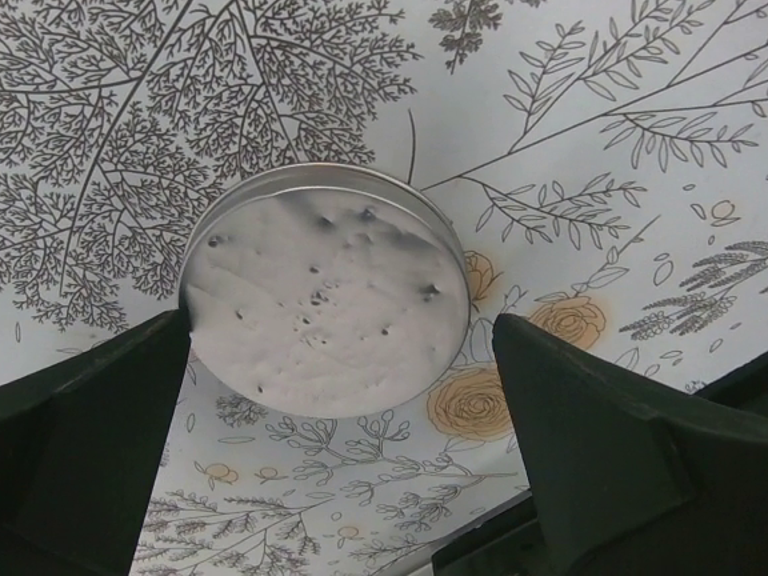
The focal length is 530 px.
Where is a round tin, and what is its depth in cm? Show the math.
Pixel: (324, 290)
Opposite edges: (180, 290), (467, 290)
Size in the image = 467 - 180 = 287 px
Real size ≈ 7.8 cm
Depth = focal length * real size / size in the image = 530 * 7.8 / 287 = 14.4 cm
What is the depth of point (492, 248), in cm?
15.2
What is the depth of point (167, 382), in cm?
13.3
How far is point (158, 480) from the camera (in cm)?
21.4
